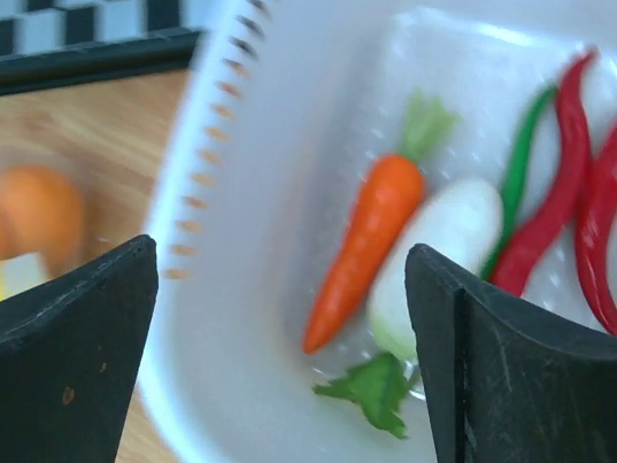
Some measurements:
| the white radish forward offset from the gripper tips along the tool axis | 4 in |
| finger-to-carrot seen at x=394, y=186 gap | 7 in |
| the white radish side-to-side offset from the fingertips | 4 in right |
